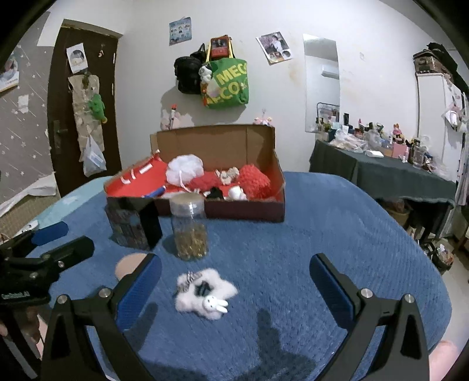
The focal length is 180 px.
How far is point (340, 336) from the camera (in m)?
0.109
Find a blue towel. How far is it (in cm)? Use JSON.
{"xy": [279, 331], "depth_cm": 12.7}
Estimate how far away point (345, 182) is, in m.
0.458
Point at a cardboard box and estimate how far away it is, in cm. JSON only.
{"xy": [223, 147], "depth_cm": 49.7}
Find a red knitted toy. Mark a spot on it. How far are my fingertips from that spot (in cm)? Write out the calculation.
Where the fingertips would meet: pixel (236, 252), depth ~ 12.9 cm
Red knitted toy: pixel (254, 183), depth ~ 34.4 cm
Ahead = object depth - fingertip depth = 34.4 - 12.9 = 21.5 cm
Right of the fingertips ~ 3.7 cm
Down from the fingertips ~ -7.5 cm
Distance = sqrt(ahead**2 + right**2 + down**2) = sqrt(21.5**2 + 3.7**2 + (-7.5)**2) = 23.1 cm
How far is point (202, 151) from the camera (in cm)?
51.1
